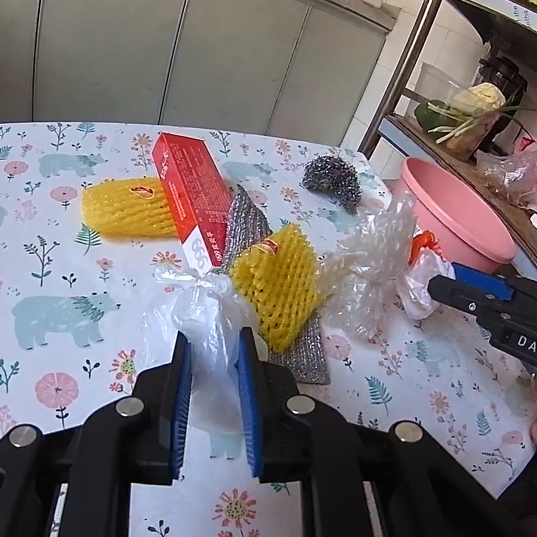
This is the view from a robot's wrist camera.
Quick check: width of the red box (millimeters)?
47
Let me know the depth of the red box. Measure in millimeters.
251
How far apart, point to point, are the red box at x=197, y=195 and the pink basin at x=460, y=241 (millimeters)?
331
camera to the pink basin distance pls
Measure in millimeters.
356
